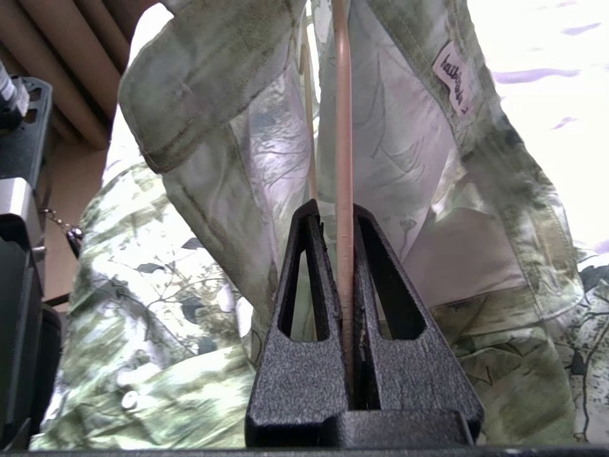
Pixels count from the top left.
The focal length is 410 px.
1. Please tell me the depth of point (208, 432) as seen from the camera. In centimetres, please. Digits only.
25.8
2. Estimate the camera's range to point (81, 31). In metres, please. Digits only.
1.305
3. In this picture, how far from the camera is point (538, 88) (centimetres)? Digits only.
40.0
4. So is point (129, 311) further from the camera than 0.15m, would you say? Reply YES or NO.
YES
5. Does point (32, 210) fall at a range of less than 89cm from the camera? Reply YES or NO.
YES
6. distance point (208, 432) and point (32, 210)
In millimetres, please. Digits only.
349
